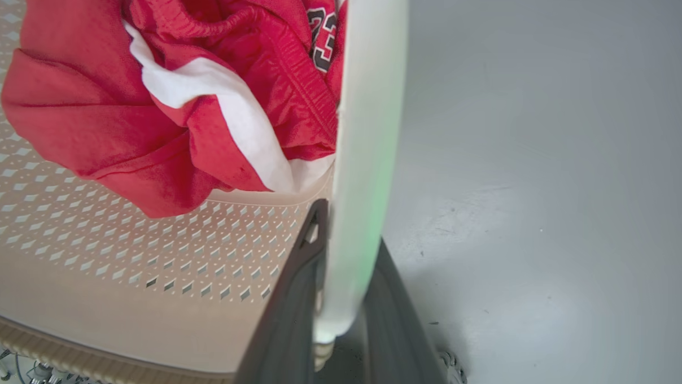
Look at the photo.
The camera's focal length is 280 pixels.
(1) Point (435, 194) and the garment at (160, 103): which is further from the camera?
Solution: point (435, 194)
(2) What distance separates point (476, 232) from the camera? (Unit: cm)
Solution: 25.0 centimetres
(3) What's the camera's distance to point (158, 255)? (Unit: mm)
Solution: 183 millimetres
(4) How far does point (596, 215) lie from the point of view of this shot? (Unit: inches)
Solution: 8.7 inches
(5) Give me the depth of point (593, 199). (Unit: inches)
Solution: 8.5 inches
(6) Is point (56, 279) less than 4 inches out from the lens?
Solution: nope
